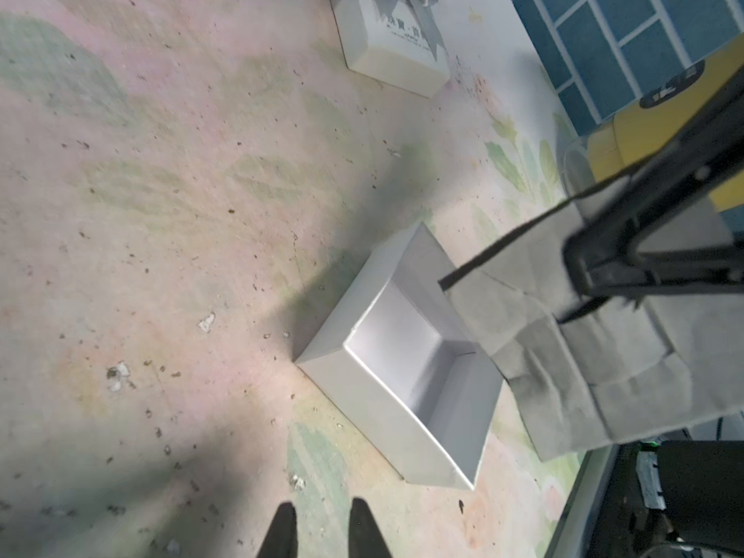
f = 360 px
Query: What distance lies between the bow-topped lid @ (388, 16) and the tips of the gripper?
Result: 0.231 meters
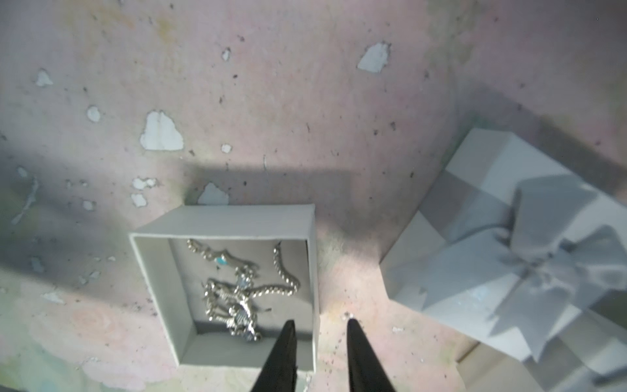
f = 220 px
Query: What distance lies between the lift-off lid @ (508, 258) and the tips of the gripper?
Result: 0.082 meters
